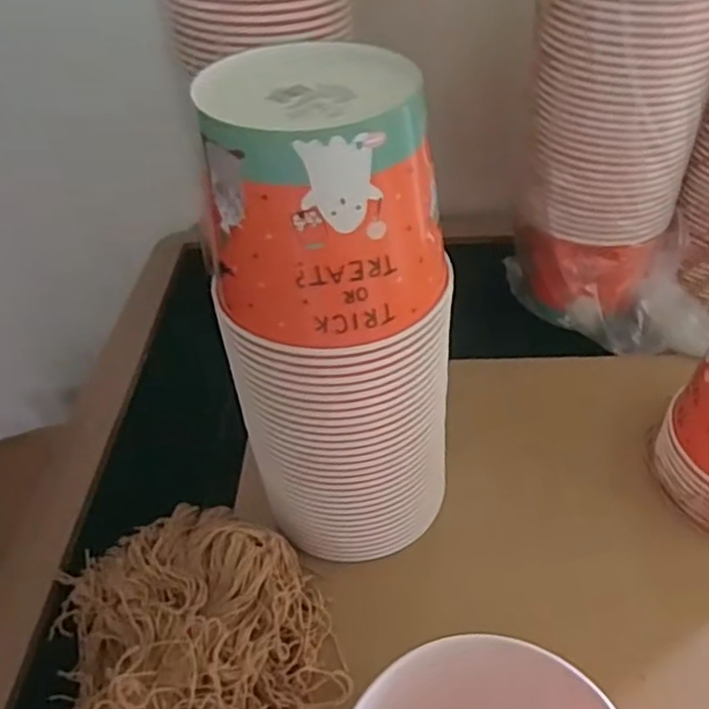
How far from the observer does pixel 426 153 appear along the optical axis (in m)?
0.41

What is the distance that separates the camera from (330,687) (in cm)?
50.1

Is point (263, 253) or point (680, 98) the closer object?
point (263, 253)

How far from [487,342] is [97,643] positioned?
2.180 ft

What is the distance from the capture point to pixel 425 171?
0.41 meters

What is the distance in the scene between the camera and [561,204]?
0.67 m

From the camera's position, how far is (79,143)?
1259 mm

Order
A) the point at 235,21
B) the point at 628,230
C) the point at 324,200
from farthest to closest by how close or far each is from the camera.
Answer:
the point at 628,230
the point at 235,21
the point at 324,200

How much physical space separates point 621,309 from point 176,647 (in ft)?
1.82

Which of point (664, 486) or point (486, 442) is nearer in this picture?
point (664, 486)

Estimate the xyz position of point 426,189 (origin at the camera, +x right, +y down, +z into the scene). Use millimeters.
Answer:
(45, -98, 419)

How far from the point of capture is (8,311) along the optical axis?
1253 mm

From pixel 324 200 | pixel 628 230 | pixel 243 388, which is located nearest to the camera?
pixel 324 200

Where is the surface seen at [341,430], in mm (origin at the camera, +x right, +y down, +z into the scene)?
(-8, 56, 489)

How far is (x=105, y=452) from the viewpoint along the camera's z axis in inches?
27.75

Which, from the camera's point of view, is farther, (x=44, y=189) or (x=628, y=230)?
(x=44, y=189)

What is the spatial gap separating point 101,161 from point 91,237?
0.439 ft

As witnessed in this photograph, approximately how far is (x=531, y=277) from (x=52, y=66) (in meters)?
0.87

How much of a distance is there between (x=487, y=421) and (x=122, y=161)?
0.83 metres

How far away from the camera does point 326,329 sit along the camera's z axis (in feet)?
1.39

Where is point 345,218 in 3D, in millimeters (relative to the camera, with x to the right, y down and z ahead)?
(-3, -73, 383)

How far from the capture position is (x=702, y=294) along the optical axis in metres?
0.75

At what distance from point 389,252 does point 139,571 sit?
316mm
